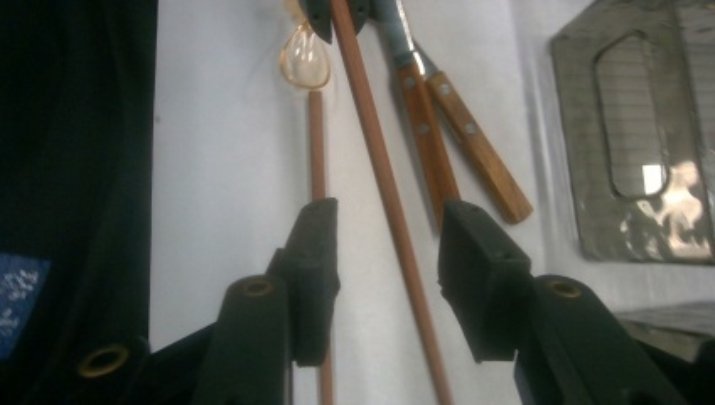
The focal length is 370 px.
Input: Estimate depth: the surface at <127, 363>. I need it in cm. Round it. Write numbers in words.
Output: six centimetres
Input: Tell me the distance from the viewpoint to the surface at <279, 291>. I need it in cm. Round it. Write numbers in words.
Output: seven centimetres
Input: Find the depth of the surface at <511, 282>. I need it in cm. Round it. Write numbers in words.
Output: seven centimetres
